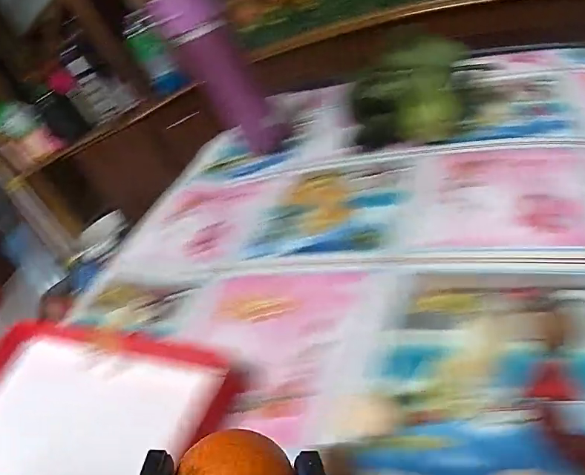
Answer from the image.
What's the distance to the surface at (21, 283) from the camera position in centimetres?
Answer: 283.2 cm.
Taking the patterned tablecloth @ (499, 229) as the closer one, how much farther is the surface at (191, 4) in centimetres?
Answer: 16.2 cm.
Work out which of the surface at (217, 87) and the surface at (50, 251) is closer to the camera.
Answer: The surface at (217, 87).
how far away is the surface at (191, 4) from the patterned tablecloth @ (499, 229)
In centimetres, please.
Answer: 36.1 cm.
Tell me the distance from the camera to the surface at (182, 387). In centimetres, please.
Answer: 25.4 cm.
